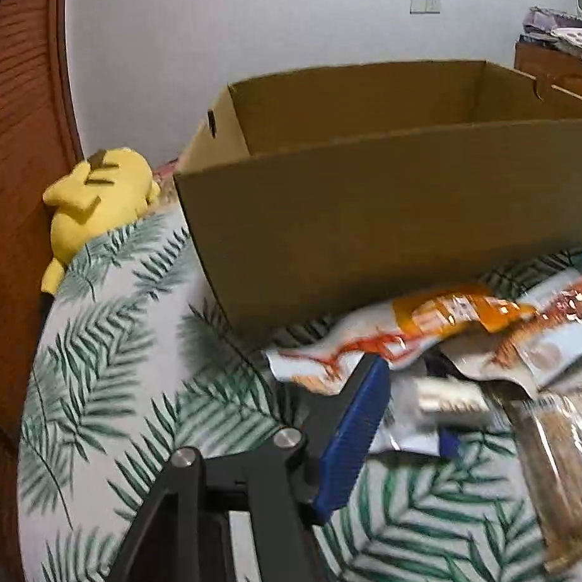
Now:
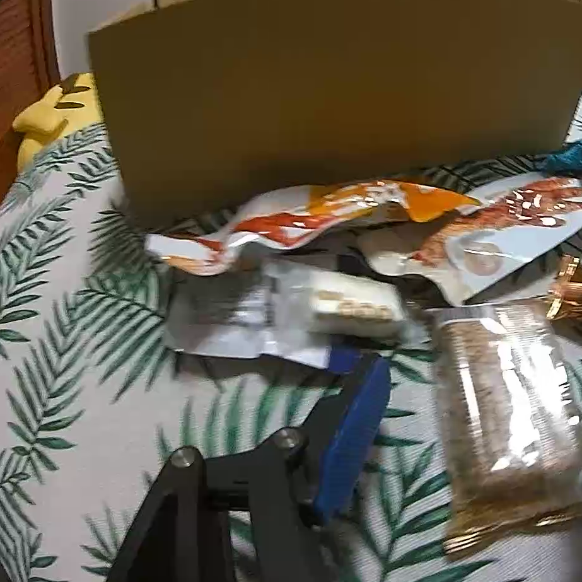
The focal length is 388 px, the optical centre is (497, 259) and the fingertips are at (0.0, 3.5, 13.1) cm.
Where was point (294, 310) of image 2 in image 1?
[406, 412]
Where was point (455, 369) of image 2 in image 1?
[539, 446]
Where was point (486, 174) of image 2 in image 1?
[532, 274]
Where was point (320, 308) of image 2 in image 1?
[425, 407]
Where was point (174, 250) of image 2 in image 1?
[295, 370]
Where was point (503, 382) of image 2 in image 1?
[575, 451]
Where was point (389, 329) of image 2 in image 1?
[478, 417]
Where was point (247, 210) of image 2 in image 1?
[344, 327]
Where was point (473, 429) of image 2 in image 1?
[558, 487]
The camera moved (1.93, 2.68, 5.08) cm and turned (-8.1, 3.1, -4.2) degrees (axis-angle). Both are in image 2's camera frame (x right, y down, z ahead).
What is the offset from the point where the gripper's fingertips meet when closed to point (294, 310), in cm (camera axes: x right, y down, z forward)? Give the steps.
Match in image 1: (406, 412)
Lens distortion: too large to triangulate
Depth ≈ 12.7 cm
Right of the camera ≈ -7.4 cm
Down from the camera ≈ 1.9 cm
Offset = (right, down, depth) - fingertips = (-7.4, 1.9, 12.7) - (0.0, 3.5, 13.1) = (-7.4, -1.6, -0.4) cm
Would the fingertips close on that exact spot? no
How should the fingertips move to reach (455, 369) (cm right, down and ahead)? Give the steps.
Match in image 1: (539, 446)
Lens distortion: too large to triangulate
Depth ≈ 13.3 cm
Right of the camera = (x - centre x) × depth / focal length = (455 - 497) × 13.3 / 388 = -1.4 cm
Down from the camera = (y - centre y) × depth / focal length = (369 - 259) × 13.3 / 388 = 3.8 cm
Offset = (right, down, depth) - fingertips = (-1.4, 3.8, 13.3) - (0.0, 3.5, 13.1) = (-1.4, 0.3, 0.2) cm
Would the fingertips close on that exact spot? yes
